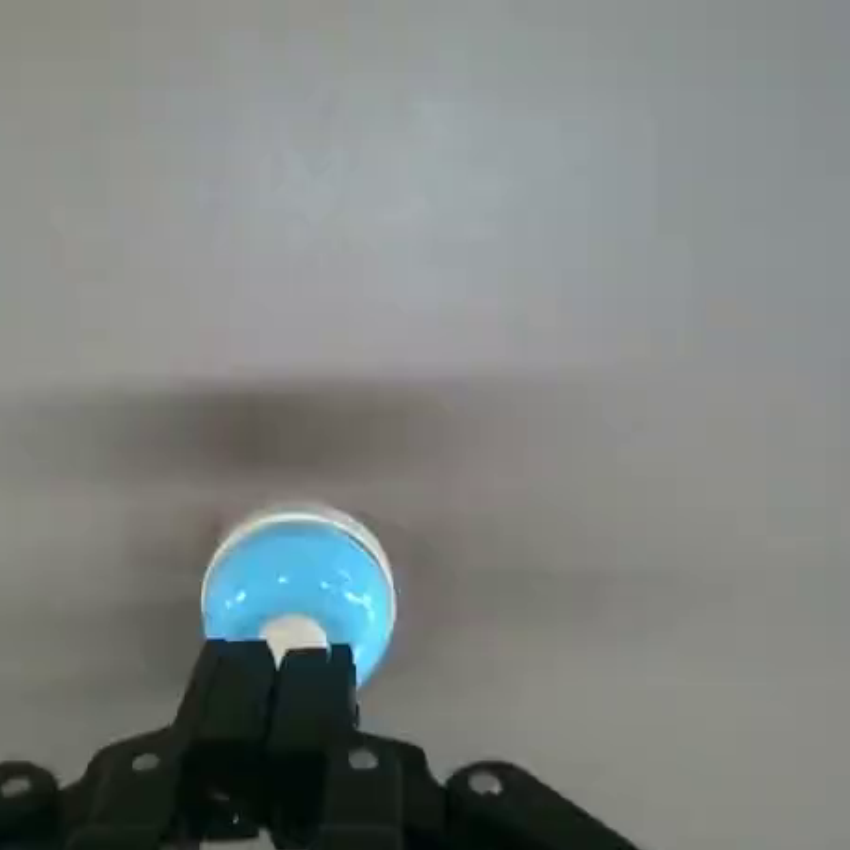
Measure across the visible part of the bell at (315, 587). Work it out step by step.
True size ≈ 5.9 cm
Edges: (214, 556), (395, 612)
Size in the image = √((395 − 214)² + (612 − 556)²) = 189 px
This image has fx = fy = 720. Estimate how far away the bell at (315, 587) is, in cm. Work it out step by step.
Distance = focal length × true size ÷ size in the image = 720 × 5.9 ÷ 189 = 22.5 cm
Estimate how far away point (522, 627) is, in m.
0.24
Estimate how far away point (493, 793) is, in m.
0.10
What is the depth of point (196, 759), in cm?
10.9
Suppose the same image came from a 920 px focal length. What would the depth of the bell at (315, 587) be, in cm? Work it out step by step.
Distance = focal length × true size ÷ size in the image = 920 × 5.9 ÷ 189 = 28.7 cm
